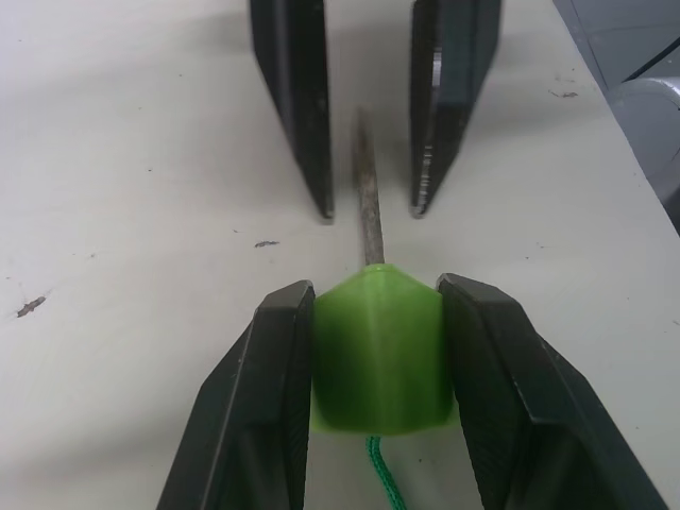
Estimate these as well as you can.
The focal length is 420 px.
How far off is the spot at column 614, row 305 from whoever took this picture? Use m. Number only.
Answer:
0.098
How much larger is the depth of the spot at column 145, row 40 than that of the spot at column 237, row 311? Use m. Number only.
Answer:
0.036
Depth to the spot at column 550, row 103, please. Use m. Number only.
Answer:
0.120
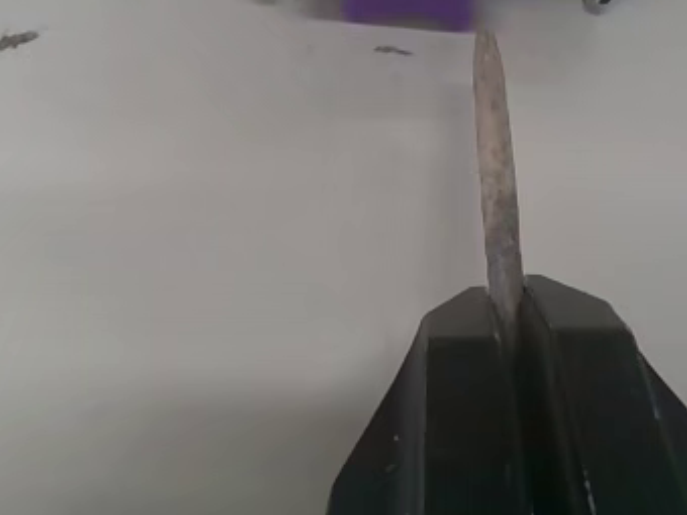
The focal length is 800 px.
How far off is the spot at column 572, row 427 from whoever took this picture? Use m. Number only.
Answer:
0.066
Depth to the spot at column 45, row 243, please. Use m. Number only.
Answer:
0.121
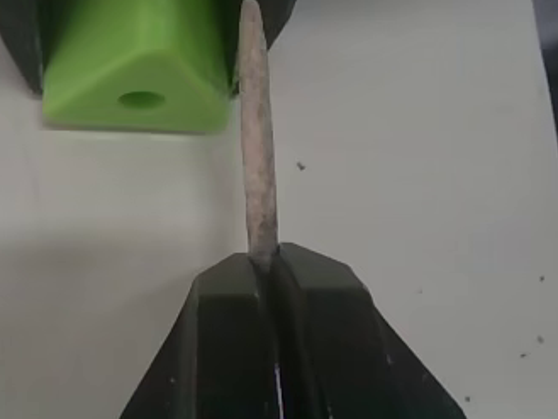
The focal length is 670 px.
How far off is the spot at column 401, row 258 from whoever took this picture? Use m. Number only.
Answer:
0.122
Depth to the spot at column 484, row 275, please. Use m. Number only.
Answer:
0.126
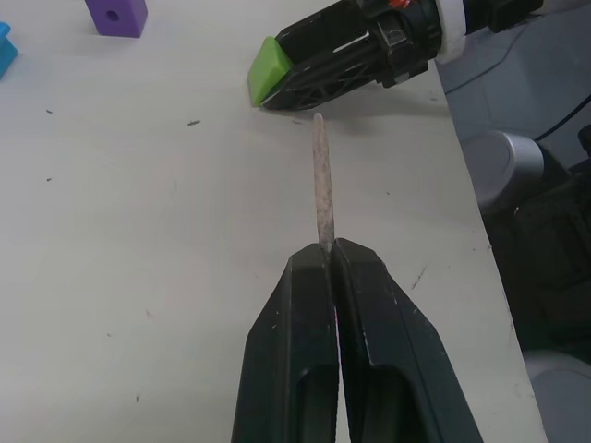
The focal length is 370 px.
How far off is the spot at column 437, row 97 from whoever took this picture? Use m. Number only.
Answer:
0.241
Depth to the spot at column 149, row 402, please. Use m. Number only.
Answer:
0.145
